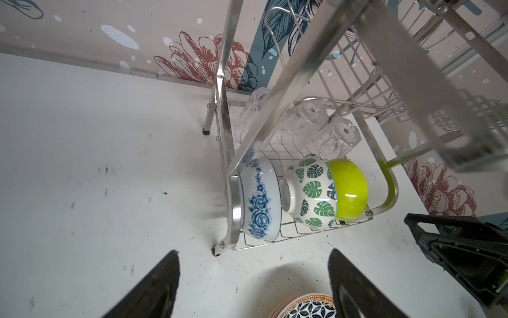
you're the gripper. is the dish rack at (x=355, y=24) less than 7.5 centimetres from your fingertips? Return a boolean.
False
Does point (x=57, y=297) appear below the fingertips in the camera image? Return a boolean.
True
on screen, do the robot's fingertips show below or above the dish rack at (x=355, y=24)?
Below
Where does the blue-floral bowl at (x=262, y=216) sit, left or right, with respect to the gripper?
Right
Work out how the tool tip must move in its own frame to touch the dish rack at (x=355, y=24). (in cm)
Right: 4.5 centimetres; up: 10.0 centimetres; forward: 2.9 centimetres
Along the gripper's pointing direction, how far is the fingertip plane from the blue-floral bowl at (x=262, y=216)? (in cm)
10.3 centimetres
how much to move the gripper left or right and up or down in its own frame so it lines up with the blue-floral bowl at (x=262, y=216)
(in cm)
Right: 1.3 centimetres; down: 7.5 centimetres
